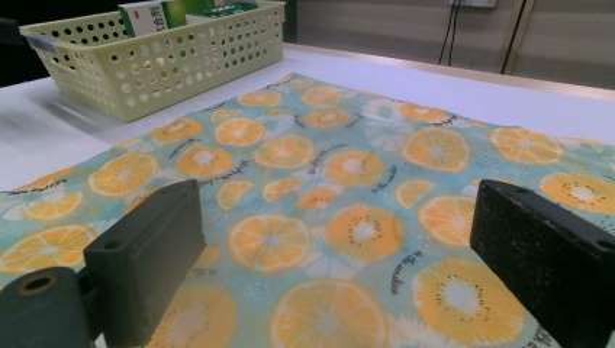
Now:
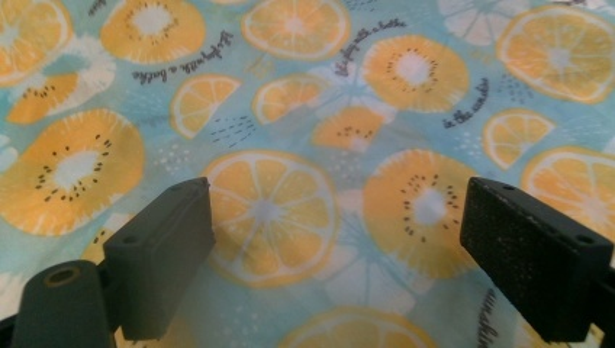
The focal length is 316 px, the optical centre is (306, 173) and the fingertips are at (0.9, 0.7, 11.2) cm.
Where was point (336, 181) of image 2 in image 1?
[309, 224]
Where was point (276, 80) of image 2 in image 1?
[274, 180]
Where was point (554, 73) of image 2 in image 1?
[435, 159]
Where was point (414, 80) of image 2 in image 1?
[353, 171]
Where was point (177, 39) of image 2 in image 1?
[218, 165]
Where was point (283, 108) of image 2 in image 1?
[278, 193]
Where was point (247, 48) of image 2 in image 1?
[256, 167]
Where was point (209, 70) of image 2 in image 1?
[236, 178]
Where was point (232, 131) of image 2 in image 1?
[250, 205]
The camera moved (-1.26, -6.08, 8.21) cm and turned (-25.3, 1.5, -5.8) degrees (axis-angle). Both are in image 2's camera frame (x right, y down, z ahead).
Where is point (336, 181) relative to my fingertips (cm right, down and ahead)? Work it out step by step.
Match in image 1: (309, 224)
Lens distortion: small
With the camera's turn undone = (309, 224) rotated by (25.3, -1.5, 5.8) degrees = (303, 81)
Parallax in y = 81 - 181 = -100 px
Pixels from centre = 81 - 173 = -92 px
Depth = (focal length * move down - pixels from centre * move ahead) / parallax = (316 * (-6.08) - (-92) * 8.21) / (-100) = (-1921.28 - (-755.32)) / (-100) = -1165.96 / (-100) = 11.7 cm
Right of the camera = (x - centre x) * depth / focal length = (336 - 306) * 11.7 / 316 = 1.1 cm
Down from the camera = (y - centre y) * depth / focal length = (181 - 173) * 11.7 / 316 = 0.3 cm
Offset = (right, down, depth) - fingertips = (1.1, 0.3, 11.7) - (0.9, 0.7, 11.2) = (0.2, -0.4, 0.5) cm
Between the fingers? yes
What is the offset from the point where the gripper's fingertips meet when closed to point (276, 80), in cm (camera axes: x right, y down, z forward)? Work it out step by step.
Match in image 1: (274, 180)
Lens distortion: small
With the camera's turn undone = (274, 180) rotated by (25.3, -1.5, 5.8) degrees = (269, 28)
Parallax in y = 28 - 80 = -52 px
Pixels from centre = 28 - 173 = -145 px
Depth = (focal length * move down - pixels from centre * move ahead) / parallax = (316 * (-6.08) - (-145) * 8.21) / (-52) = (-1921.28 - (-1190.45)) / (-52) = -730.83 / (-52) = 14.1 cm
Right of the camera = (x - centre x) * depth / focal length = (276 - 306) * 14.1 / 316 = -1.3 cm
Down from the camera = (y - centre y) * depth / focal length = (80 - 173) * 14.1 / 316 = -4.1 cm
Offset = (right, down, depth) - fingertips = (-1.3, -4.1, 14.1) - (0.9, 0.7, 11.2) = (-2.2, -4.8, 2.9) cm
Between the fingers? no
